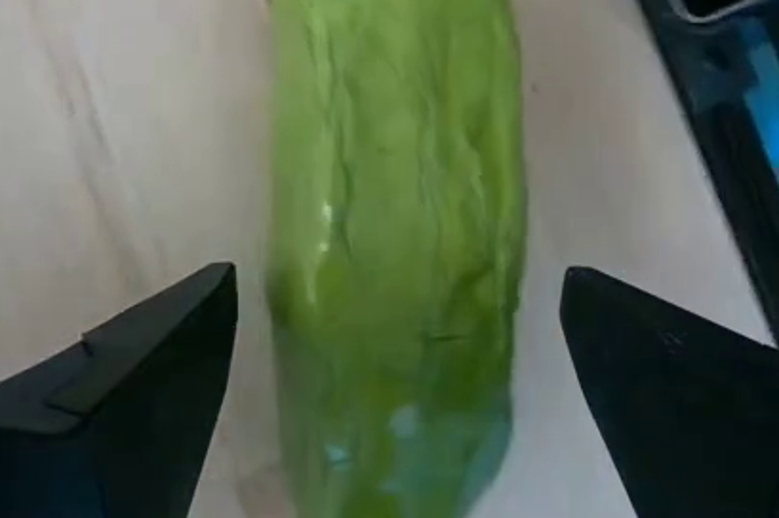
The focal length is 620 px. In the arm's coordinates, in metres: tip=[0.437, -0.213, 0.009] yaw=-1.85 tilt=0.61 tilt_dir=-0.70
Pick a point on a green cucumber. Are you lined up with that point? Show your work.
Green cucumber: at (400, 164)
Going straight down, the gripper lands at: (413, 296)
Error right in the picture ≈ -0.010 m
Error up in the picture ≈ 0.018 m
Picture right, in the arm's axes = (cos(yaw), sin(yaw)) = (cos(-1.85), sin(-1.85)) = (-0.276, -0.961)
Picture up, in the arm's axes = (-sin(yaw), cos(yaw)) = (0.961, -0.276)
Move = error right · picture right + error up · picture up = -0.010 · (-0.276, -0.961) + 0.018 · (0.961, -0.276) = (0.020, 0.005) m
Goal = tip + move = (0.437, -0.213) + (0.020, 0.005) = (0.457, -0.208) m
Length of the move = √(0.020² + 0.005²) = 0.021 m
Lined up (within 0.02 m)? 0.021 ≥ 0.02, so no
